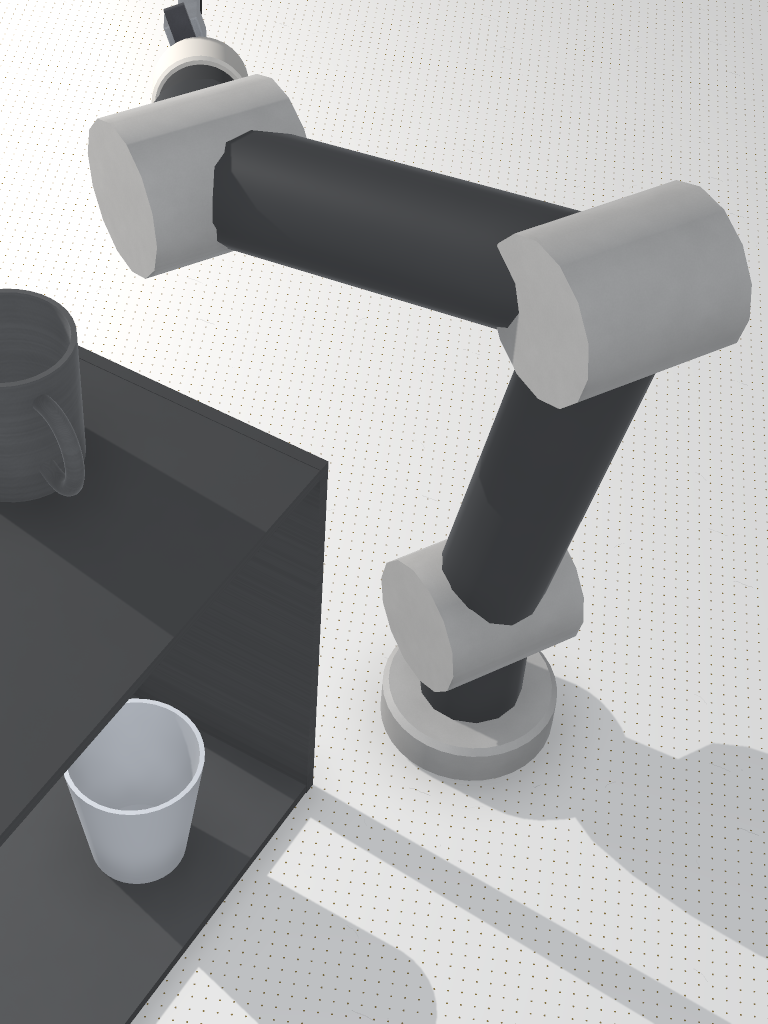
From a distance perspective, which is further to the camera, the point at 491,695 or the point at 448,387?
the point at 448,387

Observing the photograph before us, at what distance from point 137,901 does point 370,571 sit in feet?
1.060

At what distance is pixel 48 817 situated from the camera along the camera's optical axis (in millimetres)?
1284

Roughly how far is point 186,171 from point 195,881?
0.458 metres

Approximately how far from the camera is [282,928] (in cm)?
124.7

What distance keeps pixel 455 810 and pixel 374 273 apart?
0.427m

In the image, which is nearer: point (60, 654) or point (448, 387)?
point (60, 654)

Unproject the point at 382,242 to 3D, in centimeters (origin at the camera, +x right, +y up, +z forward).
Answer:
(-0.1, 13.9, 102.6)

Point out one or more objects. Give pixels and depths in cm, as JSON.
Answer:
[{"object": "cup", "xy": [134, 779], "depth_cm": 127.5}]

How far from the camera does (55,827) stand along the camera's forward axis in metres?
1.279

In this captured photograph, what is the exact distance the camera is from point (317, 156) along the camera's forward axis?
105.7 centimetres

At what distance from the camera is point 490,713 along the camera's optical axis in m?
1.317

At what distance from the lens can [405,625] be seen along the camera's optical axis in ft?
4.199

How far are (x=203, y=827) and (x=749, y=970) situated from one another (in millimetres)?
357

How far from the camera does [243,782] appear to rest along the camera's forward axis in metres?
1.311

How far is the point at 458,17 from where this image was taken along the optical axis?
195.1 cm

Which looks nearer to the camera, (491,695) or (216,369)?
(491,695)

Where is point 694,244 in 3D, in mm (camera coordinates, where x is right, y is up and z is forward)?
(152, 131, 973)
